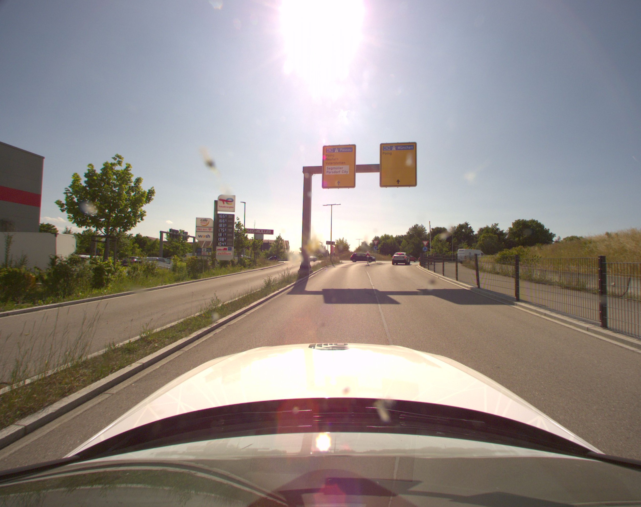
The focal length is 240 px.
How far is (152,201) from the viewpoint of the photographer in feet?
38.6

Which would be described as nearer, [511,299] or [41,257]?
[511,299]

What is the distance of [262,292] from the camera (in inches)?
341

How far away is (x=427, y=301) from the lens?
7297mm

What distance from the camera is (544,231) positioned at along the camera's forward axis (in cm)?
6904

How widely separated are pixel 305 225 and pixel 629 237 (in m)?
21.0

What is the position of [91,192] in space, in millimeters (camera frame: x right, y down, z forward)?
(-9326, -2339, 9562)

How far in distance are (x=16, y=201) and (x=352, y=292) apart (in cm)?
2611

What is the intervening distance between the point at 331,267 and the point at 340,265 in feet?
16.1

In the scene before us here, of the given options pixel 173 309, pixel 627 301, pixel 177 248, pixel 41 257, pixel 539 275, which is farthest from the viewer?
pixel 177 248

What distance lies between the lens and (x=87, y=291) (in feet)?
27.0

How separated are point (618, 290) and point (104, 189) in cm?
1978

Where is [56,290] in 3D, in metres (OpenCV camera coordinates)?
(-8.32, 1.18, 7.43)

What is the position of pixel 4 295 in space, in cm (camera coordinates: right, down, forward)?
(-819, 108, 612)

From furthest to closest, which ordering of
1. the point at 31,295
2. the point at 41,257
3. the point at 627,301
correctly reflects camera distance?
the point at 41,257 > the point at 627,301 > the point at 31,295

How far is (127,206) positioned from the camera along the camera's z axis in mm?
10160

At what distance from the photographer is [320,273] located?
1762cm

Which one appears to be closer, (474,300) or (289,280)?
(474,300)

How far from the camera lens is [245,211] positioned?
92.1 feet

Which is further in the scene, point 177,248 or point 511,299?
point 177,248

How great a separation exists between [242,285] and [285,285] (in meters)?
2.10

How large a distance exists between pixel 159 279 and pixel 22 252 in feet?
19.7

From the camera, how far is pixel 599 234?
24.3 metres
